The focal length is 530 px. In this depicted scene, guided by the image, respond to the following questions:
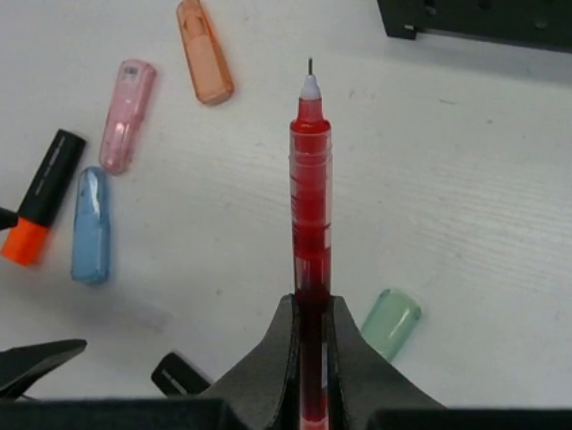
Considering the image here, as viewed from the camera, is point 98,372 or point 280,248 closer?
point 280,248

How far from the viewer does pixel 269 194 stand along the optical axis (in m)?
0.364

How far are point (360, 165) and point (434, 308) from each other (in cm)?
10.3

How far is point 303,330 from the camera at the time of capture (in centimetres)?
13.5

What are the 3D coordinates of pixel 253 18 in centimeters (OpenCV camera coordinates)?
(-2.3, -14.3, 39.2)

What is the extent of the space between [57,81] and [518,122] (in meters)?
0.350

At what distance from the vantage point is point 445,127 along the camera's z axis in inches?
13.15

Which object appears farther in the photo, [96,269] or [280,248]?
[96,269]

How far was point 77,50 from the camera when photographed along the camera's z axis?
43.8cm

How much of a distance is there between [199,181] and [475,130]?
0.623 feet

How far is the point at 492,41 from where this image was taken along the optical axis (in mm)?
330

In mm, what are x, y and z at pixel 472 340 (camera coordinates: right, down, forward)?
(111, 74, 306)

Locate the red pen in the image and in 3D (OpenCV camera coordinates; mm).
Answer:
(308, 199), at (5, -3, 122)

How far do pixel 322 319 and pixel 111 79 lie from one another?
1.142ft

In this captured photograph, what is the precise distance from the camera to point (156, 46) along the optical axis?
415mm

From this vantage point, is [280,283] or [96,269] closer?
[280,283]

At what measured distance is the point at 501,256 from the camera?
0.309m

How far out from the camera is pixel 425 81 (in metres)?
0.344
